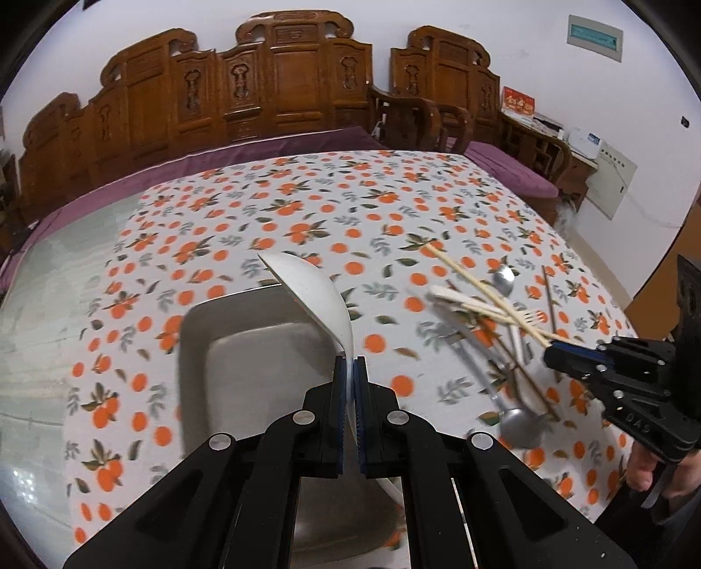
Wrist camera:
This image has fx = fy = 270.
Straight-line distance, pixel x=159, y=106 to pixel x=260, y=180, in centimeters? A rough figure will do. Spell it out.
ninety-five centimetres
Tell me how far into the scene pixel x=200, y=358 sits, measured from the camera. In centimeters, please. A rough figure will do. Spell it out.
twenty-one centimetres
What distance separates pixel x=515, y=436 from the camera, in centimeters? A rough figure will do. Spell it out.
nineteen centimetres
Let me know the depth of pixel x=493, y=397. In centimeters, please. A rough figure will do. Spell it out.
twenty-two centimetres
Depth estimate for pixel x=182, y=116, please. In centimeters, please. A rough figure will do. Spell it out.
eighty-one centimetres
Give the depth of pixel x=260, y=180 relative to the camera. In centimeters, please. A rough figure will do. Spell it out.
forty-six centimetres
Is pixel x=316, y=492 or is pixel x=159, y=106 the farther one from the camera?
pixel x=159, y=106
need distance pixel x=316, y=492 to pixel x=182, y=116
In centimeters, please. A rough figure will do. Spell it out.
one hundred thirty-four centimetres
